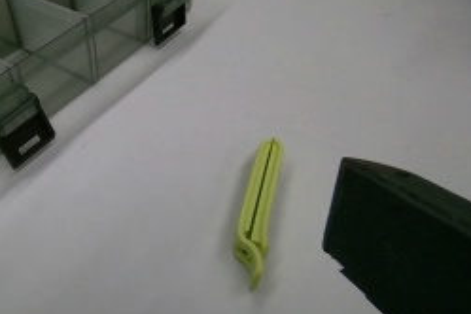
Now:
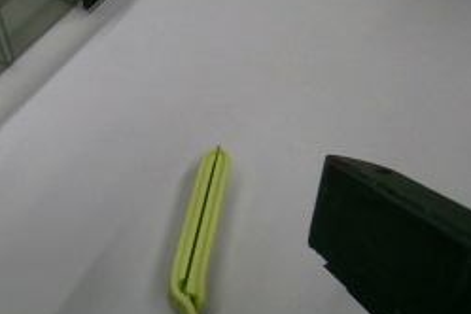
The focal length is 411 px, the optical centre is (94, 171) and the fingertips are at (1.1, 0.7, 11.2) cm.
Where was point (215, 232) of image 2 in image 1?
[273, 200]
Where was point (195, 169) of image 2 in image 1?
[254, 155]
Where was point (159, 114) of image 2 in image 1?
[220, 119]
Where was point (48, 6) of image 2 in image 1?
[123, 43]
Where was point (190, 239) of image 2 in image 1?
[252, 201]
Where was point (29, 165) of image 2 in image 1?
[112, 154]
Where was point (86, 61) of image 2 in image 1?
[156, 83]
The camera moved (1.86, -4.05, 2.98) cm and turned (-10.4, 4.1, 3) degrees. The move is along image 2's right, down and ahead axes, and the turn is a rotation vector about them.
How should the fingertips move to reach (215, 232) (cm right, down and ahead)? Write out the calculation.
In image 1: (273, 200)
Lens distortion: small
Corrected for the turn = (273, 200) rotated by (10.4, -4.1, -3) degrees = (239, 117)
Shift in y = 117 - 232 = -115 px
Pixels from centre = 117 - 171 = -54 px
Depth = (focal length × move down - pixels from centre × move ahead) / shift = (411 × (-4.05) - (-54) × 2.98) / (-115) = (-1664.55 - (-160.92)) / (-115) = -1503.63 / (-115) = 13.1 cm
Right of the camera = (x - centre x) × depth / focal length = (215 - 94) × 13.1 / 411 = 3.9 cm
Down from the camera = (y - centre y) × depth / focal length = (232 - 171) × 13.1 / 411 = 1.9 cm
Offset = (right, down, depth) - fingertips = (3.9, 1.9, 13.1) - (1.1, 0.7, 11.2) = (2.8, 1.2, 1.9) cm
Between the fingers? maybe
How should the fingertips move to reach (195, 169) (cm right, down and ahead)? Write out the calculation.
In image 1: (254, 155)
Lens distortion: small
Corrected for the turn = (254, 155) rotated by (10.4, -4.1, -3) degrees = (222, 73)
Shift in y = 73 - 169 = -96 px
Pixels from centre = 73 - 171 = -98 px
Depth = (focal length × move down - pixels from centre × move ahead) / shift = (411 × (-4.05) - (-98) × 2.98) / (-96) = (-1664.55 - (-292.04)) / (-96) = -1372.51 / (-96) = 14.3 cm
Right of the camera = (x - centre x) × depth / focal length = (195 - 94) × 14.3 / 411 = 3.5 cm
Down from the camera = (y - centre y) × depth / focal length = (169 - 171) × 14.3 / 411 = -0.1 cm
Offset = (right, down, depth) - fingertips = (3.5, -0.1, 14.3) - (1.1, 0.7, 11.2) = (2.4, -0.8, 3.1) cm
Between the fingers? no
